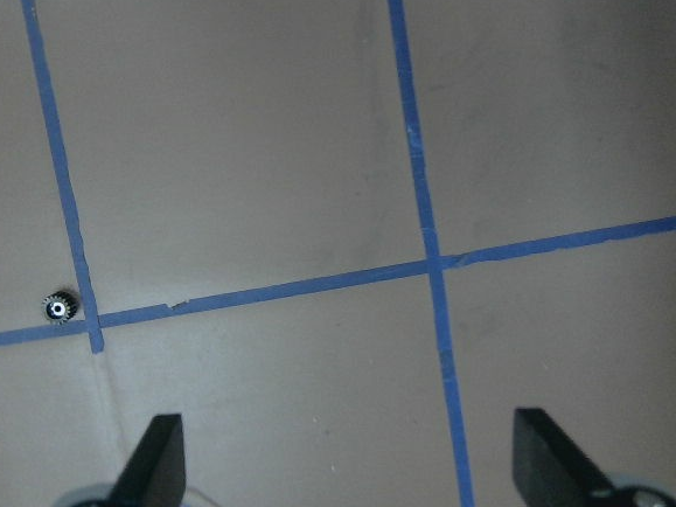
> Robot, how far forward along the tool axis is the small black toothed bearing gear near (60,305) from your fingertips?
22.0 cm.
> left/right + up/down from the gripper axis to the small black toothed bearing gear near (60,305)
18.5 cm left; 2.2 cm down.
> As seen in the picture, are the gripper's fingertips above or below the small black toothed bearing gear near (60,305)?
Below.
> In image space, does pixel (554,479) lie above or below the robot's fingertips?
Below.
